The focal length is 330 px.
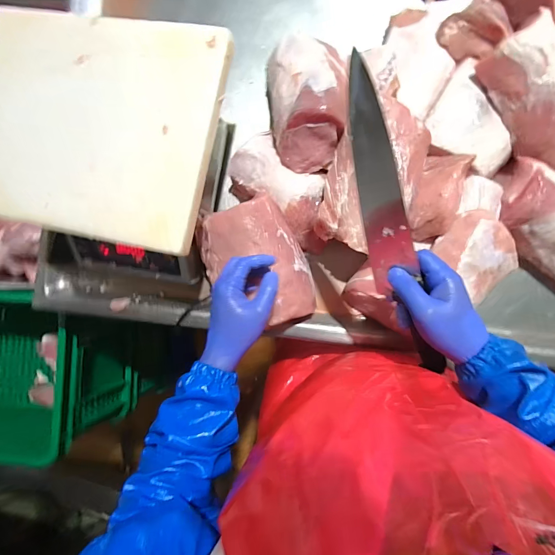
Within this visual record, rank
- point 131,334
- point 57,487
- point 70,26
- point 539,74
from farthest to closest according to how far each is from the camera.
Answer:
point 57,487, point 131,334, point 70,26, point 539,74

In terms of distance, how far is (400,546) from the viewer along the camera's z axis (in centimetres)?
16.5

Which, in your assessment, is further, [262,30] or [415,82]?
[262,30]

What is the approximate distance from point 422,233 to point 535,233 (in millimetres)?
159

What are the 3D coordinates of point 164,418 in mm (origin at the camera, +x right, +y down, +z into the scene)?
(-128, 160, 379)

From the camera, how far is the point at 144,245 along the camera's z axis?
444 millimetres

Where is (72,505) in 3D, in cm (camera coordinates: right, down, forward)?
(-81.6, 91.3, 134.1)

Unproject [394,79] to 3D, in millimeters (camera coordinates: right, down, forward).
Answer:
(164, -278, 464)

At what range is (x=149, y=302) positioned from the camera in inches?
22.78

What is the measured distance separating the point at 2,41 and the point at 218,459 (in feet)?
2.19

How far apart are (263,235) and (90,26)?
1.232ft

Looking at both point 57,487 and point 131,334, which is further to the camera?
point 57,487

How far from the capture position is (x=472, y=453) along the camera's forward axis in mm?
212

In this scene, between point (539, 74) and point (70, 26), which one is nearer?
point (539, 74)

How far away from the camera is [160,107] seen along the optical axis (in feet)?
1.48

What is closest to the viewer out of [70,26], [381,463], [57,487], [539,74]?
[381,463]

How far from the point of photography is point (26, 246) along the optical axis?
0.82m

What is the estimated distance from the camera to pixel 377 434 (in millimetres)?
243

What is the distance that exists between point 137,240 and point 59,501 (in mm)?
1447

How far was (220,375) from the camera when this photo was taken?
15.08 inches

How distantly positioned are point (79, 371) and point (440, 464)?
2.552ft

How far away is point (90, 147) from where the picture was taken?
47.8cm

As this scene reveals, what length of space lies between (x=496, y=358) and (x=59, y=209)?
567mm
